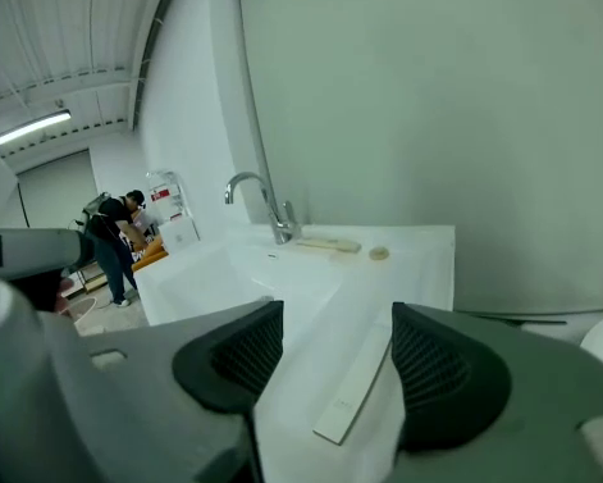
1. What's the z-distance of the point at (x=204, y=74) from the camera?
approximately 686 mm
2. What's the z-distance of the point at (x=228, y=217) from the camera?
approximately 1015 mm
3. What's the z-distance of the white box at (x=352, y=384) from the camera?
approximately 202 mm
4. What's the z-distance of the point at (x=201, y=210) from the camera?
approximately 1322 mm
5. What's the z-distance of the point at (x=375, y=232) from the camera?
approximately 473 mm
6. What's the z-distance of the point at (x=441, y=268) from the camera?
approximately 313 mm
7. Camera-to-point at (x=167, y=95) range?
approximately 1126 mm
